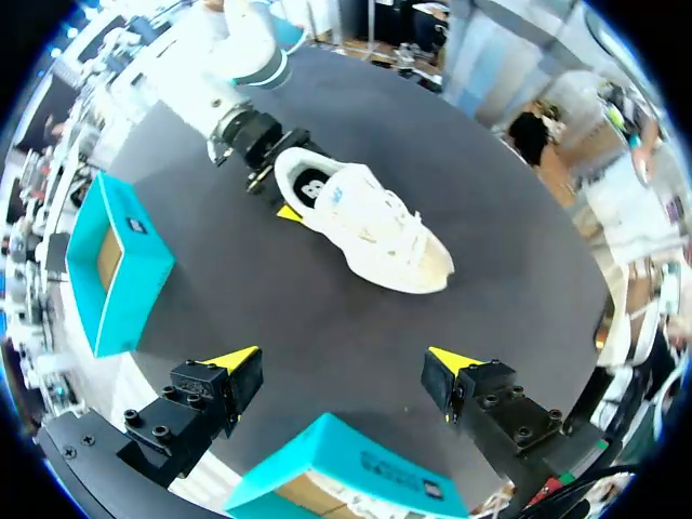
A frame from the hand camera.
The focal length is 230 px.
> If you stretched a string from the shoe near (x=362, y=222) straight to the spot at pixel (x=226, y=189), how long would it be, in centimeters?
29.3 centimeters
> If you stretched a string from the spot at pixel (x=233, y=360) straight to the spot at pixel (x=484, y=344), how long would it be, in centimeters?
39.3 centimeters
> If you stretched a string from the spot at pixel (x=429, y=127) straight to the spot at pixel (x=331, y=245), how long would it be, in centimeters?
31.3 centimeters
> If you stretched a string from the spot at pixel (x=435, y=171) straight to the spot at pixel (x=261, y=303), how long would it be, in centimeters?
38.1 centimeters
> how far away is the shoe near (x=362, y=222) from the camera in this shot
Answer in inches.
10.5 inches
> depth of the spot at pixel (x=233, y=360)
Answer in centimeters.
8.8 centimeters
